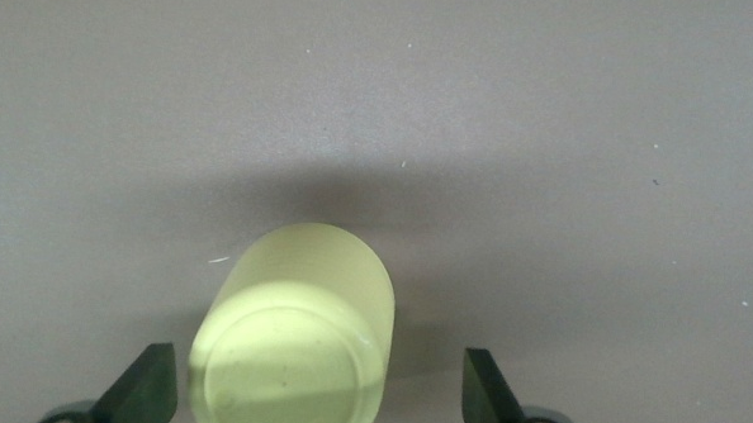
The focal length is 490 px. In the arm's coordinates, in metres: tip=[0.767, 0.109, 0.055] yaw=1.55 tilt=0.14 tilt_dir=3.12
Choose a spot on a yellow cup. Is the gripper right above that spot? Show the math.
Yellow cup: at (290, 350)
Going straight down, the gripper lands at: (324, 358)
Gap right in the picture ~ -0.007 m
Gap up in the picture ~ 0.011 m
Picture right, in the arm's axes = (cos(yaw), sin(yaw)) = (cos(1.55), sin(1.55)) = (0.021, 1.000)
Picture up, in the arm's axes = (-sin(yaw), cos(yaw)) = (-1.000, 0.021)
Move = gap right * picture right + gap up * picture up = -0.007 * (0.021, 1.000) + 0.011 * (-1.000, 0.021) = (-0.011, -0.007) m
Target = tip + move = (0.767, 0.109) + (-0.011, -0.007) = (0.756, 0.102) m
Distance to move = sqrt((-0.011)**2 + (-0.007)**2) = 0.013 m
Lined up (within 0.02 m)? 0.013 < 0.02, so yes
